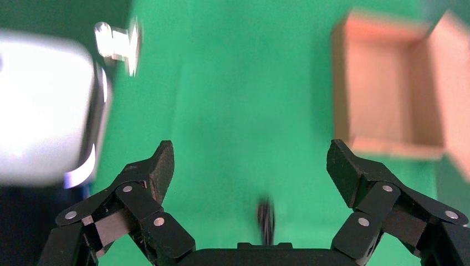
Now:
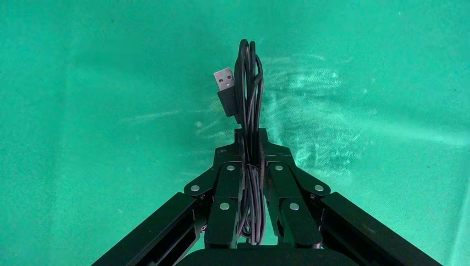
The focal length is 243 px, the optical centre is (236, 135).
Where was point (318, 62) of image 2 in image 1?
[276, 198]
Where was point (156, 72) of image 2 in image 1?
[198, 211]
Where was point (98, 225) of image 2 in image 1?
out of view
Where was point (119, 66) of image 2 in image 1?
[181, 210]
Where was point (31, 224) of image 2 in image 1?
out of view
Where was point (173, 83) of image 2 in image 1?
[207, 216]
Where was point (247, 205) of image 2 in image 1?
out of view
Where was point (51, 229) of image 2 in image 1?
out of view
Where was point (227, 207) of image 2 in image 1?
on the gripper
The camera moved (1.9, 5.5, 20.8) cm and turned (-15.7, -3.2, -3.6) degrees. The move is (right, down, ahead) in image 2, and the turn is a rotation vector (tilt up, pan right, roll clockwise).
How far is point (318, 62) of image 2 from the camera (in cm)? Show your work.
Same point in image 1: (276, 198)
Lens distortion: small
With the camera's turn undone = (276, 198) rotated by (15.7, 3.2, 3.6) degrees = (287, 133)
Shift in y = 133 - 62 = 71 px
Pixels from centre = 133 - 135 = -2 px
Depth = (focal length * move down - pixels from centre * move ahead) / shift = (243 * 5.5 - (-2) * 20.8) / 71 = (1336.5 - (-41.6)) / 71 = 1378.1 / 71 = 19.4 cm
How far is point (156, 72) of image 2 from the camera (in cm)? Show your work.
Same point in image 1: (198, 211)
Lens distortion: small
With the camera's turn undone = (198, 211) rotated by (15.7, 3.2, 3.6) degrees = (211, 140)
Shift in y = 140 - 72 = 68 px
Pixels from centre = 140 - 135 = 5 px
Depth = (focal length * move down - pixels from centre * move ahead) / shift = (243 * 5.5 - 5 * 20.8) / 68 = (1336.5 - 104) / 68 = 1232.5 / 68 = 18.1 cm
